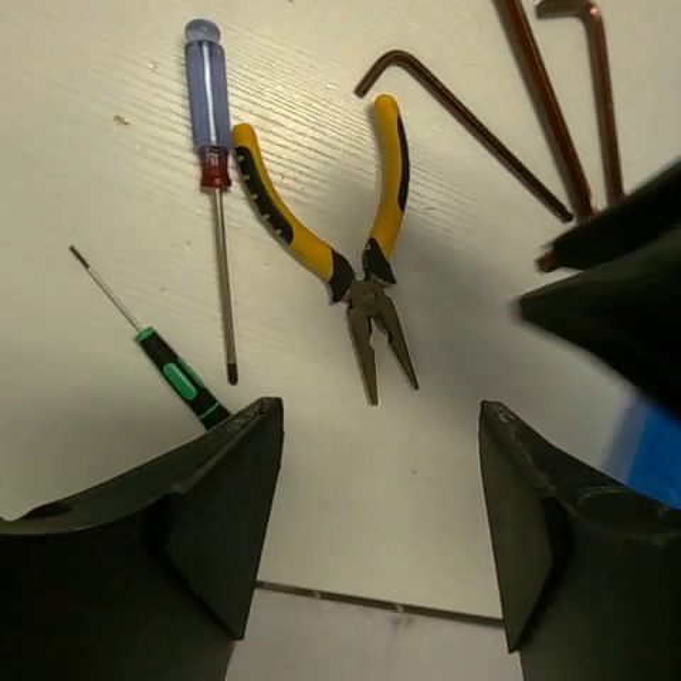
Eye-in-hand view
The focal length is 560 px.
> If this photo were printed on thin paper and viewed from the printed side, on which side would the blue-handled screwdriver near (205, 57) be: left or right?
Left
> To tap the black-handled screwdriver near (176, 372) on the edge nearest to the gripper, which edge should the gripper aim for, left or right as seen by the camera?
Right
> Taking the top-left corner as the origin, which would have the minimum y pixel coordinate, the black-handled screwdriver near (176, 372) or the blue-handled screwdriver near (205, 57)?
The blue-handled screwdriver
> After turning the picture upside down, would the black-handled screwdriver near (176, 372) end up nearer the top edge than the blue-handled screwdriver near (205, 57)?
Yes
